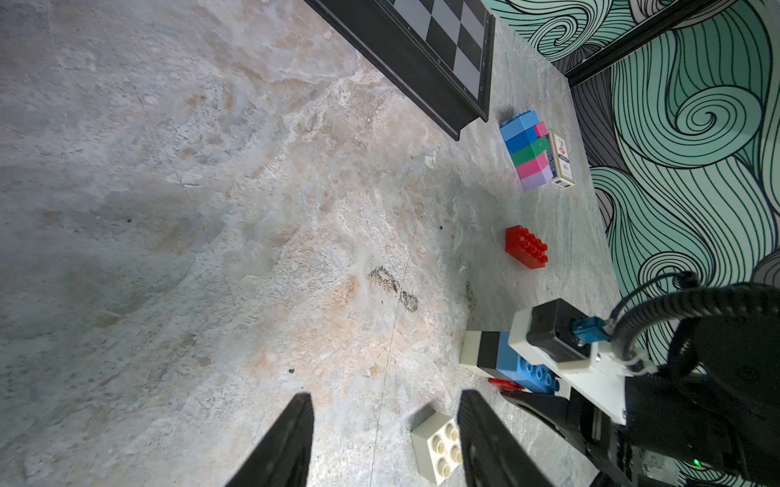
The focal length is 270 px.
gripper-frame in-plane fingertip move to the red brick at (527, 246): Right by 7.1 inches / down by 2.6 inches
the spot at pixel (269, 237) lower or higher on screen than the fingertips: Higher
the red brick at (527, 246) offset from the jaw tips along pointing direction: 9.7 inches
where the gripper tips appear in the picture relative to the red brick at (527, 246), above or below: Below
